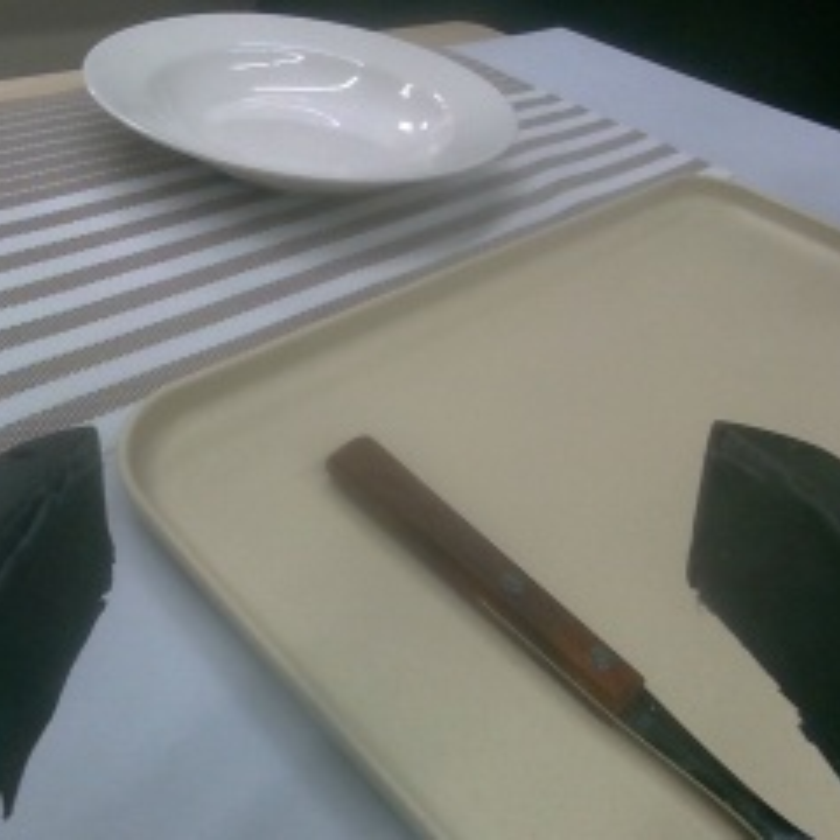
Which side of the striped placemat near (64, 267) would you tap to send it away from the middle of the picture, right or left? Right.
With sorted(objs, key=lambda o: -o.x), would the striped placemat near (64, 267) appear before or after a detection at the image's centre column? After.
